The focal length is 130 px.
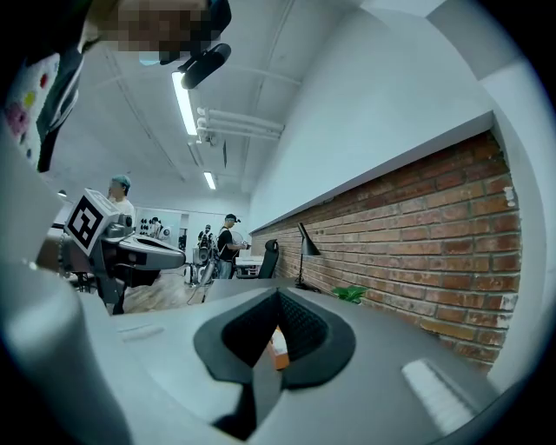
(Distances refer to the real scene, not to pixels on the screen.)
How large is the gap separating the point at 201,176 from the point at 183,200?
1.218m

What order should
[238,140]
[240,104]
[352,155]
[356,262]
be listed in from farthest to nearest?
[238,140], [240,104], [356,262], [352,155]

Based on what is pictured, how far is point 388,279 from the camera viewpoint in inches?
18.75

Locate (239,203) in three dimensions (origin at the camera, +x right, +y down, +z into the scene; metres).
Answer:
(-1.542, -0.742, 5.218)

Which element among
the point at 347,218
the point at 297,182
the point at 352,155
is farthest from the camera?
the point at 297,182

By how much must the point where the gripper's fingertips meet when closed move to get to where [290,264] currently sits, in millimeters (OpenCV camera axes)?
(173, 469, 1444)

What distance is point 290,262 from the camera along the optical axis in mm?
1556

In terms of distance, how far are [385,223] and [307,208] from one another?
0.705 metres

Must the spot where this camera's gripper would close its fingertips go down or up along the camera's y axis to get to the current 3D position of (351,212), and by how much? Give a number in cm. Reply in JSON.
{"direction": "up", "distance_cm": 11.2}

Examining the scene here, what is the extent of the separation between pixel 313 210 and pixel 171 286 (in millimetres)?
3384

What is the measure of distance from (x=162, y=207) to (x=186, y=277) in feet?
10.929

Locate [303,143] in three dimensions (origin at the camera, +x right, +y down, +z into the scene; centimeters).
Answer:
(25.6, -75.2, 114.0)

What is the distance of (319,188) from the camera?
2.862 feet

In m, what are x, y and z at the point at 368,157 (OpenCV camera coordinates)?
(0.419, -0.294, 0.493)

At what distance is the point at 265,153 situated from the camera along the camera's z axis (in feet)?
9.461

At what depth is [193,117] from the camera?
59.54 inches

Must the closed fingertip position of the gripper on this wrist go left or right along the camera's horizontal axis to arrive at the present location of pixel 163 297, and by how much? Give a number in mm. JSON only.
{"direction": "left", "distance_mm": 2076}

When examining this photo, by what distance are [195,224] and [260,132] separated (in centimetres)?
426.4

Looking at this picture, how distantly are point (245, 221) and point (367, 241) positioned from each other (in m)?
4.986

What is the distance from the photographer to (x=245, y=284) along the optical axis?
1029 mm

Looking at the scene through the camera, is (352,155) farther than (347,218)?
No

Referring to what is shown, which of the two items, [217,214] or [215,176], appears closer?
[215,176]

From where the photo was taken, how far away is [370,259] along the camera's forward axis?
59.3 centimetres

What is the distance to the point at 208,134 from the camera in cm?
202.8

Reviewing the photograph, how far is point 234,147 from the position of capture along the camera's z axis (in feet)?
9.171

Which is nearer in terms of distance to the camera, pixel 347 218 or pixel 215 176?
pixel 347 218

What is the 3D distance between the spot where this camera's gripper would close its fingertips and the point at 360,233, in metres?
0.749
